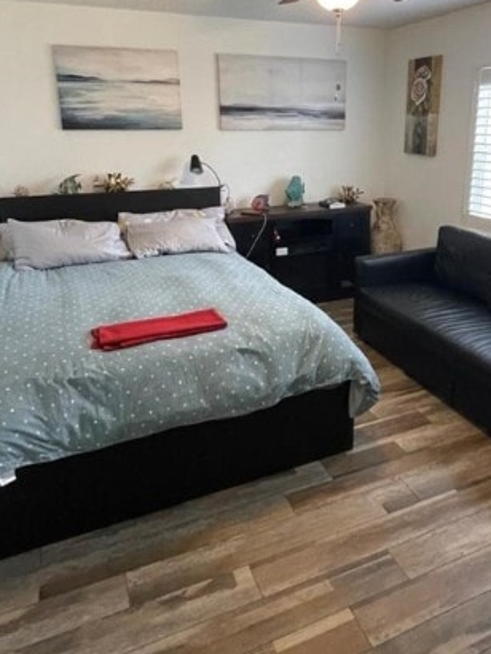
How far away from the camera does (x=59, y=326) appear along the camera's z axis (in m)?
2.35

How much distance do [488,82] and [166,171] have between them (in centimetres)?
257

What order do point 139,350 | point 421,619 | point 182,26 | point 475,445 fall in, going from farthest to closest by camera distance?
point 182,26, point 475,445, point 139,350, point 421,619

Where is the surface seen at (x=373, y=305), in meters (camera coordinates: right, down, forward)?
(0.89, -0.17, 3.29)

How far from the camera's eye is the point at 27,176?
3.79 meters

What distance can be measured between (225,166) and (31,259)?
1735 millimetres

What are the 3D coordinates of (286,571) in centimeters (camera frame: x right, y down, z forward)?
(17, 87, 194)

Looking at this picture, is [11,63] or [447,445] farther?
[11,63]

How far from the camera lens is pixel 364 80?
4.21 m

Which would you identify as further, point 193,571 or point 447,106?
point 447,106

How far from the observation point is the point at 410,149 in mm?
4066

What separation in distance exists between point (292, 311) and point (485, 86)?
2.36 meters

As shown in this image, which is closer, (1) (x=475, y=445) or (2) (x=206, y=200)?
(1) (x=475, y=445)

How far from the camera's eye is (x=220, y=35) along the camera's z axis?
12.3 feet

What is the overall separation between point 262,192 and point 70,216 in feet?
5.26

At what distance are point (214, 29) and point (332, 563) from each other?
3.77 meters

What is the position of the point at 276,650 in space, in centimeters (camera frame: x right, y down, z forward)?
(11, 98, 169)

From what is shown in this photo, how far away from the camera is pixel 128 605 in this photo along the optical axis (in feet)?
6.17

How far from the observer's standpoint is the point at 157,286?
282 centimetres

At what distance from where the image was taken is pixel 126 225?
363 centimetres

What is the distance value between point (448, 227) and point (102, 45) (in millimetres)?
2918

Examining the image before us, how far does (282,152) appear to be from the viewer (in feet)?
13.9

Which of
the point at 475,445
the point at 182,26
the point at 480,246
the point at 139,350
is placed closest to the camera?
the point at 139,350
